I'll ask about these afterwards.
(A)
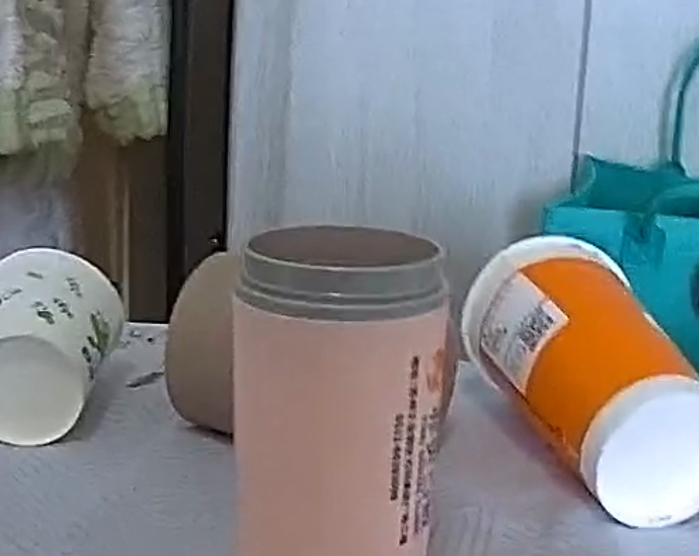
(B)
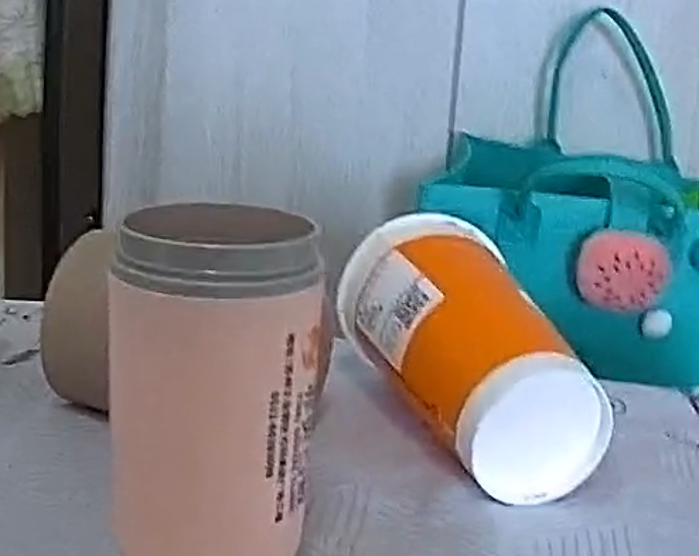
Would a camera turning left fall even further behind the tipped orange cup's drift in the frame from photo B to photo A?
Yes.

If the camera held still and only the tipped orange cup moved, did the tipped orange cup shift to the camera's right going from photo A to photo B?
No.

